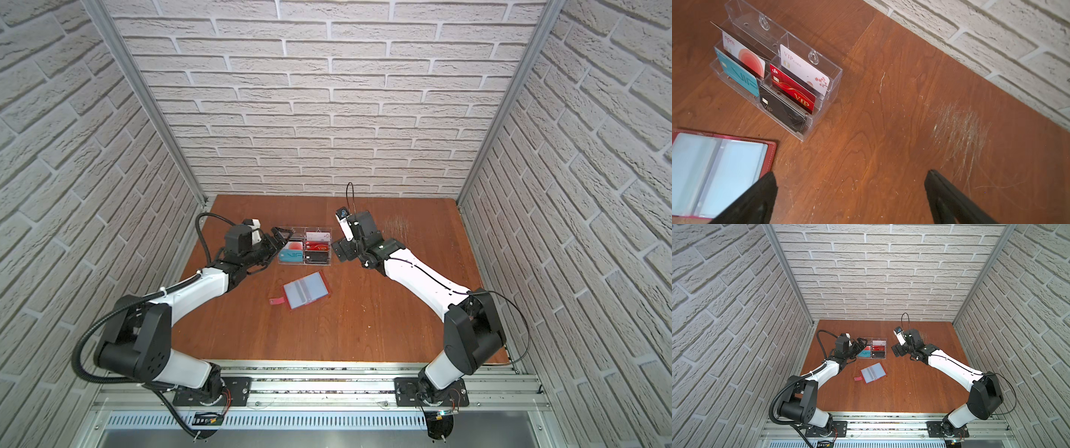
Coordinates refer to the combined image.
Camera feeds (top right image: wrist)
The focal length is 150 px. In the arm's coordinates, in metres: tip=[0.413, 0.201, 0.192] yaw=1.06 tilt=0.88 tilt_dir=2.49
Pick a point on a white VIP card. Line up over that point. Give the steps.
White VIP card: at (804, 68)
Spot straight below the gripper: (832, 168)
Error right in the picture ≈ -0.049 m
Error up in the picture ≈ 0.126 m
Picture right, in the arm's axes = (cos(yaw), sin(yaw)) = (cos(1.06), sin(1.06)) = (0.489, 0.872)
Picture up, in the arm's axes = (-sin(yaw), cos(yaw)) = (-0.872, 0.489)
Move = error right * picture right + error up * picture up = -0.049 * (0.489, 0.872) + 0.126 * (-0.872, 0.489) = (-0.134, 0.019) m
Target = tip + move = (0.413, 0.201) + (-0.134, 0.019) = (0.279, 0.220) m
Distance to move = sqrt((-0.134)^2 + 0.019^2) = 0.135 m
Lined up before the move (within 0.02 m)? 0.135 >= 0.02, so no
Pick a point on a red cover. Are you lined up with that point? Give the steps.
Red cover: at (772, 147)
Spot straight below the gripper: (832, 168)
Error right in the picture ≈ -0.099 m
Error up in the picture ≈ 0.030 m
Picture right, in the arm's axes = (cos(yaw), sin(yaw)) = (cos(1.06), sin(1.06)) = (0.489, 0.872)
Picture up, in the arm's axes = (-sin(yaw), cos(yaw)) = (-0.872, 0.489)
Move = error right * picture right + error up * picture up = -0.099 * (0.489, 0.872) + 0.030 * (-0.872, 0.489) = (-0.075, -0.072) m
Target = tip + move = (0.413, 0.201) + (-0.075, -0.072) = (0.338, 0.129) m
Distance to move = sqrt((-0.075)^2 + (-0.072)^2) = 0.104 m
Lined up (within 0.02 m)? 0.104 >= 0.02, so no
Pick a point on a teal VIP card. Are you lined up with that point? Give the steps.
Teal VIP card: at (742, 77)
Spot straight below the gripper: (832, 168)
Error right in the picture ≈ -0.160 m
Error up in the picture ≈ 0.134 m
Picture right, in the arm's axes = (cos(yaw), sin(yaw)) = (cos(1.06), sin(1.06)) = (0.489, 0.872)
Picture up, in the arm's axes = (-sin(yaw), cos(yaw)) = (-0.872, 0.489)
Move = error right * picture right + error up * picture up = -0.160 * (0.489, 0.872) + 0.134 * (-0.872, 0.489) = (-0.195, -0.074) m
Target = tip + move = (0.413, 0.201) + (-0.195, -0.074) = (0.218, 0.127) m
Distance to move = sqrt((-0.195)^2 + (-0.074)^2) = 0.209 m
Lined up (within 0.02 m)? 0.209 >= 0.02, so no
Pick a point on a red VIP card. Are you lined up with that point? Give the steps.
Red VIP card: at (792, 91)
Spot straight below the gripper: (832, 168)
Error right in the picture ≈ -0.069 m
Error up in the picture ≈ 0.107 m
Picture right, in the arm's axes = (cos(yaw), sin(yaw)) = (cos(1.06), sin(1.06)) = (0.489, 0.872)
Picture up, in the arm's axes = (-sin(yaw), cos(yaw)) = (-0.872, 0.489)
Move = error right * picture right + error up * picture up = -0.069 * (0.489, 0.872) + 0.107 * (-0.872, 0.489) = (-0.127, -0.008) m
Target = tip + move = (0.413, 0.201) + (-0.127, -0.008) = (0.286, 0.193) m
Distance to move = sqrt((-0.127)^2 + (-0.008)^2) = 0.127 m
Lined up (within 0.02 m)? 0.127 >= 0.02, so no
